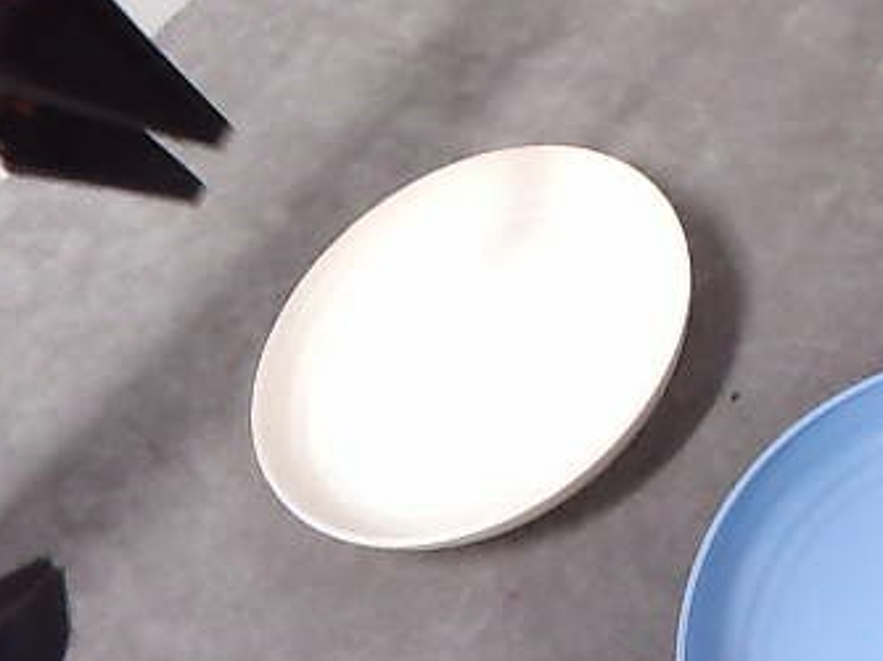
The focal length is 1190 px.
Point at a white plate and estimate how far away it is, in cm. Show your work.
Location: (479, 347)
Edges: (301, 523), (647, 177)
Apparent size = √((647 − 301)² + (523 − 177)²) = 489 px
True size ≈ 19.6 cm
Depth = focal length × true size / apparent size = 1190 × 19.6 / 489 = 47.7 cm
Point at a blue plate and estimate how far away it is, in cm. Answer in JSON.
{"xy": [873, 590], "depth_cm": 36.8}
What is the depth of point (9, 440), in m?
0.618
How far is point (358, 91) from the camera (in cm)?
67.2
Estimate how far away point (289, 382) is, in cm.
52.0
